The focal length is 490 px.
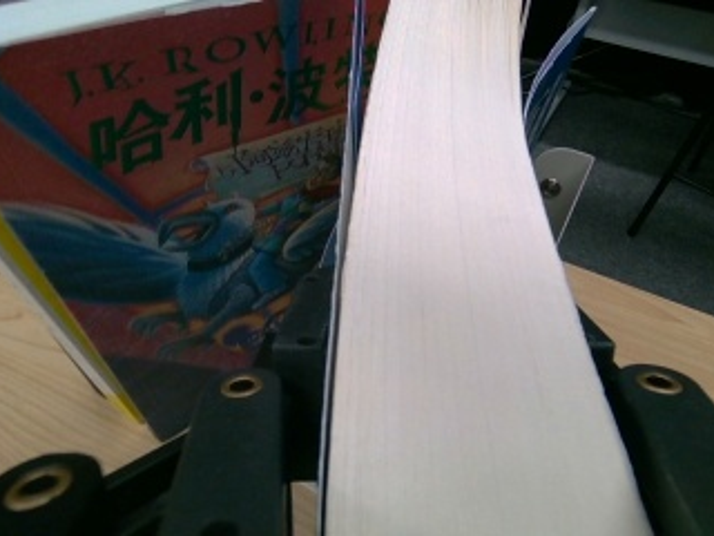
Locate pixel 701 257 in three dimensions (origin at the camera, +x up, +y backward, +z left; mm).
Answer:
(28, -1284, -948)

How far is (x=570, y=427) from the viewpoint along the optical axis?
0.061 m

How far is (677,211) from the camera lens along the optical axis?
1409 millimetres

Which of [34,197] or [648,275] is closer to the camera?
[34,197]

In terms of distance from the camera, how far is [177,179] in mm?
174

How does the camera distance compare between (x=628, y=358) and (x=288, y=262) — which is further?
(x=628, y=358)

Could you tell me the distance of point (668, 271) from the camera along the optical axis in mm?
1252

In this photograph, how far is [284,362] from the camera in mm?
78

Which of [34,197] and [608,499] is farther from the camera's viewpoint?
[34,197]

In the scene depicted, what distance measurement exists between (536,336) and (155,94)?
0.130 meters

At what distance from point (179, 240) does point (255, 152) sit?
0.150 ft

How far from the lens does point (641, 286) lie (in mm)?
1217

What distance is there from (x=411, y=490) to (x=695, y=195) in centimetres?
176.5

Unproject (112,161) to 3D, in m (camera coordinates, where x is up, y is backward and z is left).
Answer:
(0.033, -0.152, 0.075)

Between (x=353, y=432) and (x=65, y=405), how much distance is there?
315 mm

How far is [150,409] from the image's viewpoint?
0.263 metres

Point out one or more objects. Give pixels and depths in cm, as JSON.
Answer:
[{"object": "pale page block", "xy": [454, 336], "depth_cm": 7.1}, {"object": "red-covered book", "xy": [184, 202], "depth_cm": 18.3}]

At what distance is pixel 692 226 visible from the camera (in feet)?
4.485
